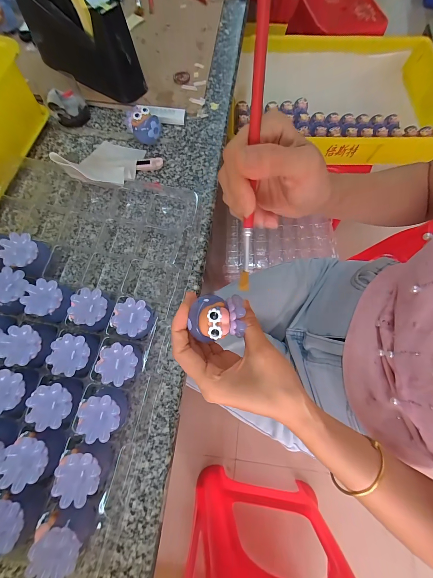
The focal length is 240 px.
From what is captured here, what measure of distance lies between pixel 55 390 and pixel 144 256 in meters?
0.176

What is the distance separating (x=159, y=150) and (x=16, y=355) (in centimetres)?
33.1

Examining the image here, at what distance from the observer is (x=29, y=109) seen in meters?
0.363

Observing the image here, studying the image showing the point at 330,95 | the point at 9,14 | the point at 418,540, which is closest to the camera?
the point at 418,540

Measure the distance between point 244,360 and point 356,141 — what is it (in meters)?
0.671

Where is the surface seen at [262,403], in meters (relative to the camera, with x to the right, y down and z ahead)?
(0.037, 0.092, 0.197)

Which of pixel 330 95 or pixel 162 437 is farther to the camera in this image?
pixel 330 95

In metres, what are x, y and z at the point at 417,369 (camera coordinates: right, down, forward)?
(0.186, 0.074, 0.225)

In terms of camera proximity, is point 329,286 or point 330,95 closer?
point 329,286

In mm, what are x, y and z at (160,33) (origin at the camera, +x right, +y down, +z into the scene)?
(-105, -483, 462)

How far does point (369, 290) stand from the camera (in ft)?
1.107

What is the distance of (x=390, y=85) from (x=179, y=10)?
725 millimetres

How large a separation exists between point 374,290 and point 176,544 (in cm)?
101.7

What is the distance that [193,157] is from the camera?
378 mm

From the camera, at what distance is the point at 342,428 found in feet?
0.731

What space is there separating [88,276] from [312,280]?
0.349 metres

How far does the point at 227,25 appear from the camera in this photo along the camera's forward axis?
48.8 centimetres

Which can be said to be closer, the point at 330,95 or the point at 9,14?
the point at 9,14

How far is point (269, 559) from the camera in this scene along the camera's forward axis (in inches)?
34.44

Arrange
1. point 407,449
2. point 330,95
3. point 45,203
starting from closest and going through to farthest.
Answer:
point 407,449 < point 45,203 < point 330,95

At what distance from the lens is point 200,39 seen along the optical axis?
0.464 m

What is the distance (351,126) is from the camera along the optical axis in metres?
0.682

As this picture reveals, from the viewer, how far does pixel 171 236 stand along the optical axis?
0.332 meters
